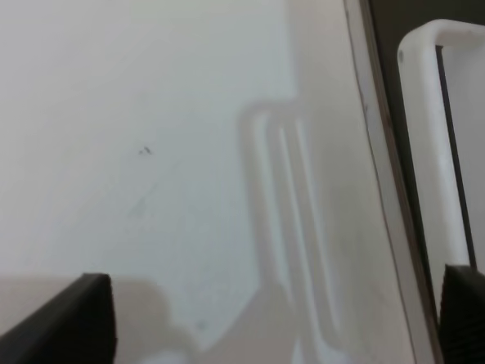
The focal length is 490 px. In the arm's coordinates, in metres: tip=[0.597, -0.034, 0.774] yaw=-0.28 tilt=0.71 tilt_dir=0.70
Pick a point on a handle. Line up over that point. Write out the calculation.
Handle: at (442, 136)
Spot straight below the gripper: (215, 288)
Gap right in the picture ≈ 0.039 m
Gap up in the picture ≈ 0.040 m
Picture right, in the arm's axes = (cos(yaw), sin(yaw)) = (cos(-0.28), sin(-0.28)) = (0.961, -0.276)
Picture up, in the arm's axes = (-sin(yaw), cos(yaw)) = (0.276, 0.961)
Move = gap right × picture right + gap up × picture up = 0.039 × (0.961, -0.276) + 0.040 × (0.276, 0.961) = (0.049, 0.028) m
New position = tip + move = (0.597, -0.034) + (0.049, 0.028) = (0.646, -0.006) m
Distance to move = √(0.049² + 0.028²) = 0.056 m
Already lined up (within 0.02 m)? 0.056 ≥ 0.02, so no
